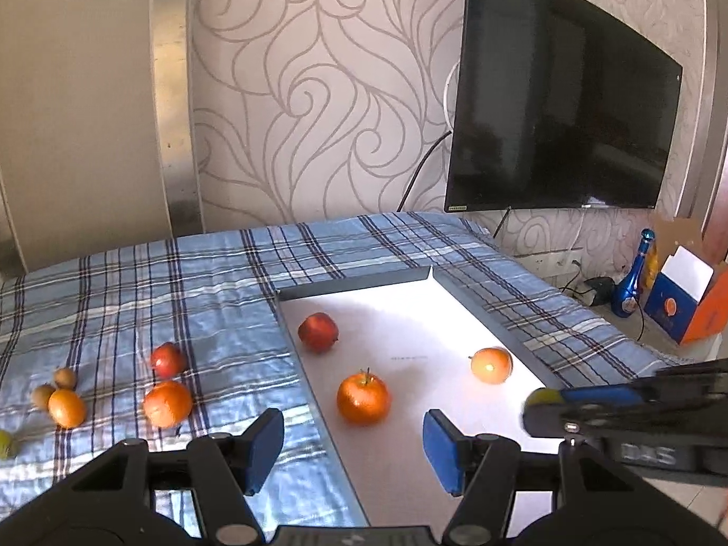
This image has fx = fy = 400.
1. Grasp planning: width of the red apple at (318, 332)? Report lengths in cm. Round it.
4 cm
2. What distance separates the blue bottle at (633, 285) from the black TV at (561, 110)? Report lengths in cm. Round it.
That's roughly 68 cm.
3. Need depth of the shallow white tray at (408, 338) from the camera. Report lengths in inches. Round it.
About 15 in.
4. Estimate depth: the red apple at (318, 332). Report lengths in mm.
It's roughly 350 mm from the lens.
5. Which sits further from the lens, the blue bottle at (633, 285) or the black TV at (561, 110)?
I think the blue bottle.
